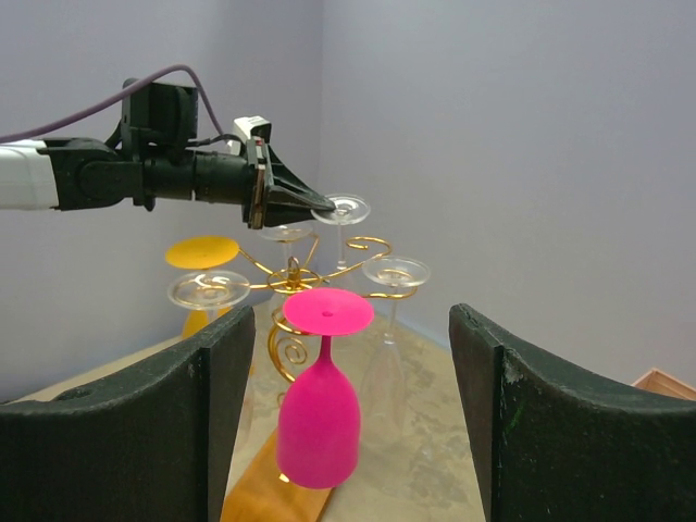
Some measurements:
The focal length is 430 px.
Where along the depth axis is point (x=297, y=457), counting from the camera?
It's about 37.8 cm away.
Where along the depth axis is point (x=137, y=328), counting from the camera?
It's about 86.6 cm away.
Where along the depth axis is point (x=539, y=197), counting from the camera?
It's about 70.0 cm away.
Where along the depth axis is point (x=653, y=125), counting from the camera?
It's about 56.5 cm away.
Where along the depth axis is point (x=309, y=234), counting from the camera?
It's about 54.6 cm away.
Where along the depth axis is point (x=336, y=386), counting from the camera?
It's about 37.5 cm away.
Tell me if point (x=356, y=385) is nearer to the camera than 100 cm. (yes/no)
Yes
